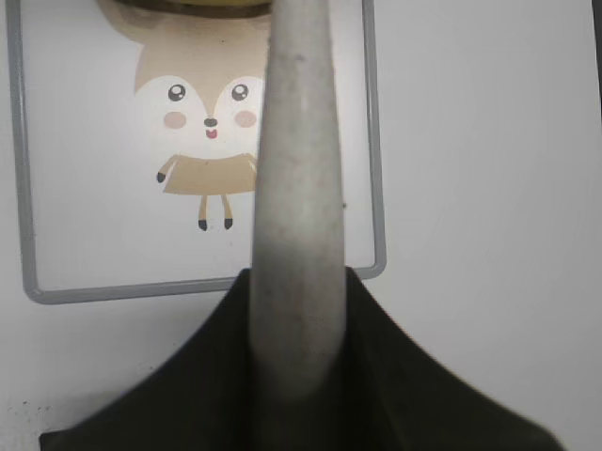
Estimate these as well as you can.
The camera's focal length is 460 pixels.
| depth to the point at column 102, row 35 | 283 millimeters |
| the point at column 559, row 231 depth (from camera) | 331 millimeters |
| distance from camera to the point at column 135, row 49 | 286 millimeters |
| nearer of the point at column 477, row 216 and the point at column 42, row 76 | the point at column 42, row 76 |
